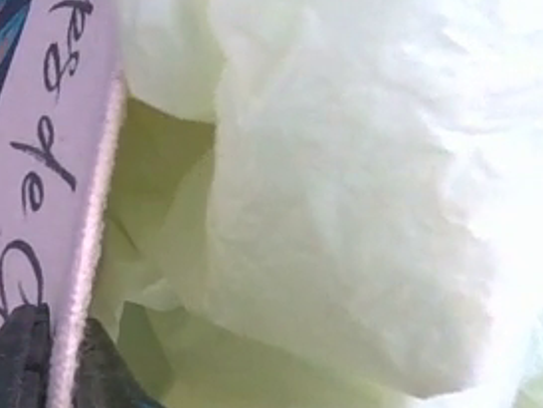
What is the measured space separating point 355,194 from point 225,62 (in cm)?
2.4

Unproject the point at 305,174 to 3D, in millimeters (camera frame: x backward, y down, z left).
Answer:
(-114, -4, -4)

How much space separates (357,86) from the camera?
0.360 feet

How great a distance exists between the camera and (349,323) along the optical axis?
0.394ft

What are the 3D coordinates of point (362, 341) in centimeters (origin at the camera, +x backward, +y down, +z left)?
(-12.1, 1.9, -1.2)

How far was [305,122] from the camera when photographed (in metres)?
0.112

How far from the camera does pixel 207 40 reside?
119mm

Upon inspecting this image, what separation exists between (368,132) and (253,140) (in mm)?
14

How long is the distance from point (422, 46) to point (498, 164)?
0.017 metres

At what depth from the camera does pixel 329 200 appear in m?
0.114

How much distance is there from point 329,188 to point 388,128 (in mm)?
10

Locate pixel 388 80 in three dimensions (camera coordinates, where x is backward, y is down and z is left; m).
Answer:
(-0.109, -0.015, -0.013)

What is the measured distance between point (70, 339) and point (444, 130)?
0.054 m

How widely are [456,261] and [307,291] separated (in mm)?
20

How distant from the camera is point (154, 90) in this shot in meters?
0.122

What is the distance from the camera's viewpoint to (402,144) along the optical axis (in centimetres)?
11.0

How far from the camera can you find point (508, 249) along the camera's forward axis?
0.112m

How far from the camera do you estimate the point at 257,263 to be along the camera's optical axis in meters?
0.121
